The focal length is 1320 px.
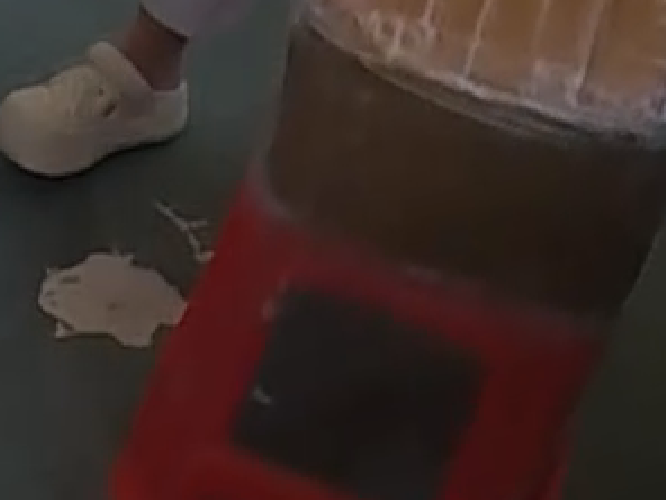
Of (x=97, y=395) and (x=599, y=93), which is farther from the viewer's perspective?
(x=97, y=395)

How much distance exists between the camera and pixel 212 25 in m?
1.360

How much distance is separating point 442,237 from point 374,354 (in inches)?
14.85

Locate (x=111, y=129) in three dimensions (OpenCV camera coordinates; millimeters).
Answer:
(-233, -127, 1384)

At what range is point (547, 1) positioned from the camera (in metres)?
0.813

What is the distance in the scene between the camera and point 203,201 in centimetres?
144.5

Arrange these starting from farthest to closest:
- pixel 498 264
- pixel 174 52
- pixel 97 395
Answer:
pixel 174 52 → pixel 97 395 → pixel 498 264

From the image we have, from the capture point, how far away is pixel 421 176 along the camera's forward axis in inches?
33.99

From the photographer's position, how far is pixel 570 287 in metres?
0.915

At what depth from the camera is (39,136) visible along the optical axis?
1386 millimetres

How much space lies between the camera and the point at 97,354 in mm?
1317

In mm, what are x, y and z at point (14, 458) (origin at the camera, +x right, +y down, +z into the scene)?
(-298, 197, 1229)

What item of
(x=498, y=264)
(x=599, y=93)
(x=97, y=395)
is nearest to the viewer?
(x=599, y=93)

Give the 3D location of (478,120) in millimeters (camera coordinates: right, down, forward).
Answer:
(84, -77, 800)

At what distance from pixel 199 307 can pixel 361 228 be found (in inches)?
8.61

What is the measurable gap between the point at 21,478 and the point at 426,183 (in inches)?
22.00

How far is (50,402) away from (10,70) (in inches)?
14.15

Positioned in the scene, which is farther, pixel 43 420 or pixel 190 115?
pixel 190 115

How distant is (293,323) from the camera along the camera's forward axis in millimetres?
1263

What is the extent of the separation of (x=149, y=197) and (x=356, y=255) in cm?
53.8

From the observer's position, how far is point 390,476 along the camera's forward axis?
136.3cm

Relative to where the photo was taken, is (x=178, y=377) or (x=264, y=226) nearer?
(x=264, y=226)

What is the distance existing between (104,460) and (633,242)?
0.568 m
